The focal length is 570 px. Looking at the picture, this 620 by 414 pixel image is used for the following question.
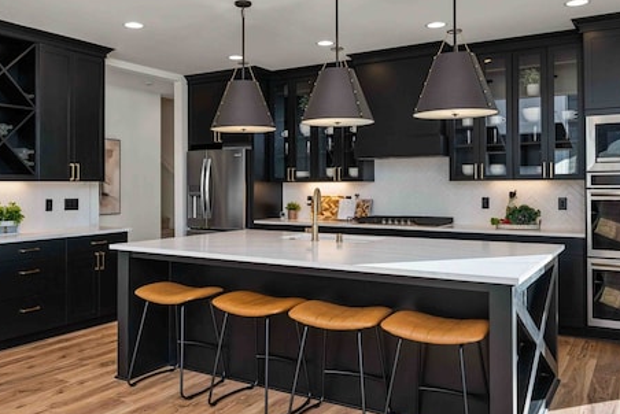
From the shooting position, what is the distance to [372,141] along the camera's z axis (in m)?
5.82

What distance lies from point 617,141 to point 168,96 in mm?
5693

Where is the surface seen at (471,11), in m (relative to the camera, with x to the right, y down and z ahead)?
(1.22, -1.49, 4.38)

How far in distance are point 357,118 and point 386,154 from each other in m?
2.30

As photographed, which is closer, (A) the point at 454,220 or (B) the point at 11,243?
(B) the point at 11,243

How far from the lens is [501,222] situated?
5411mm

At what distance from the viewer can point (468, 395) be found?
9.85ft

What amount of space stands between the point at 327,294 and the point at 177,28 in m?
2.67

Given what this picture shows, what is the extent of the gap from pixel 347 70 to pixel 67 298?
10.4 ft

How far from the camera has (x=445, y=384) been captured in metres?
3.09

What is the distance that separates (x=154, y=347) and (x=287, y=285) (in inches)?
43.3

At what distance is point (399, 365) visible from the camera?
3.19 meters

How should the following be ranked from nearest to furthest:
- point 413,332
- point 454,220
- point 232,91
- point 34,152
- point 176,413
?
point 413,332
point 176,413
point 232,91
point 34,152
point 454,220

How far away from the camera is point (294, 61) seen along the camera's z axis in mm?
6086

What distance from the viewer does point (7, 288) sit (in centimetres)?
444

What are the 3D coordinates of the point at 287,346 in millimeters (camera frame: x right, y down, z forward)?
(-142, 861, 3579)

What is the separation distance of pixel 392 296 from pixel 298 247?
674 mm

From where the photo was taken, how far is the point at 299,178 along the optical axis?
6.49 m

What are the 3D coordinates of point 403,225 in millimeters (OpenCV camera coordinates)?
(916, 179, 5674)

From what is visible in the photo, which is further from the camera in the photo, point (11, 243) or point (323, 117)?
point (11, 243)

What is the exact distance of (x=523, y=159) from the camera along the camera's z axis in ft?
17.1

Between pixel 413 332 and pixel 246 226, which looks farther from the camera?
pixel 246 226

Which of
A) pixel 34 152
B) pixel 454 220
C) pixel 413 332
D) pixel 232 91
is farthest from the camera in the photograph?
pixel 454 220
